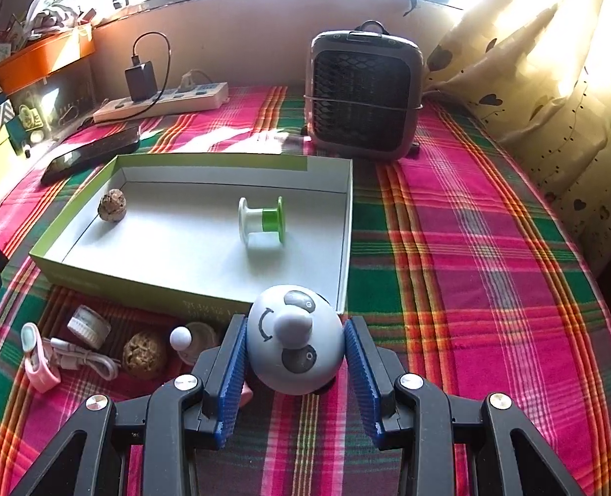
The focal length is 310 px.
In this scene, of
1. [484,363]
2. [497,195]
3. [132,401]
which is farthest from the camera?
[497,195]

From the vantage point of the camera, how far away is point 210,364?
0.279 ft

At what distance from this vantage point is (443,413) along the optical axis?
64 mm

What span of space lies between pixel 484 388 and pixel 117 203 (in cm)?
30.6

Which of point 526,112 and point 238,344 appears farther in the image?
point 526,112

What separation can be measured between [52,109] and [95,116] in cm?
14.4

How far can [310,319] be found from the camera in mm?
102

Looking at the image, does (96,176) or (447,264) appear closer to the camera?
(447,264)

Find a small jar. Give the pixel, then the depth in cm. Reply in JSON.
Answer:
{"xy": [89, 326], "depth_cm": 14.5}

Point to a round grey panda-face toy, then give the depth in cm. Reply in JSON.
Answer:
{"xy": [295, 341], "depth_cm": 10.0}

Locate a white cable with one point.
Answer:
(86,358)

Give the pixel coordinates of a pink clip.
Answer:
(37,356)

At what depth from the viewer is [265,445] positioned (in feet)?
0.422

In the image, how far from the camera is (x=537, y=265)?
0.208 meters

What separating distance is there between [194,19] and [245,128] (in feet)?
1.061

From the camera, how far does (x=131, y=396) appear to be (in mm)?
140

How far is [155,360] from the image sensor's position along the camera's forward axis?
0.457 ft

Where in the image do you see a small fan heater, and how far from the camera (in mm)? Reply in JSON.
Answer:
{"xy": [364, 103], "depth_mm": 259}

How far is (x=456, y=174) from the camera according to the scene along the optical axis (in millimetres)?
300

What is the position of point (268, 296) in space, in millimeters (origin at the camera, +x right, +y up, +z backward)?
(-14, -18, -114)

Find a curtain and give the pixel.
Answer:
(570, 64)

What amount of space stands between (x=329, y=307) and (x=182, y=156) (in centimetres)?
21.2

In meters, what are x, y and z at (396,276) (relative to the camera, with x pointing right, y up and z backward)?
(0.063, -0.019, -0.203)
